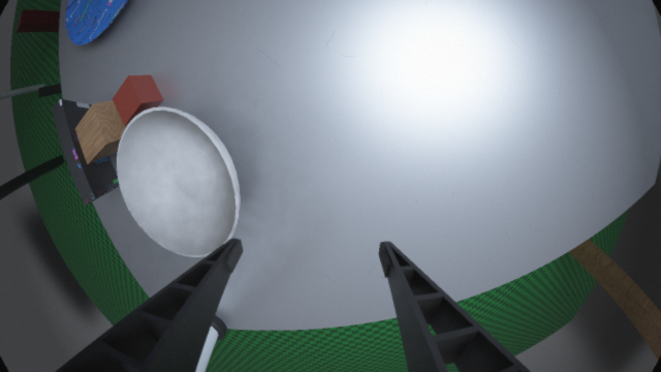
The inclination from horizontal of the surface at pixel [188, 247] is 72°.
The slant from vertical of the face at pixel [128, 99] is 90°.
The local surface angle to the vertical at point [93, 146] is 89°.
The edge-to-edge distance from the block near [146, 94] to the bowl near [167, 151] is 1.5 centimetres.
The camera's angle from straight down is 22°.
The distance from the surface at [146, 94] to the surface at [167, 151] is 7.4 centimetres.
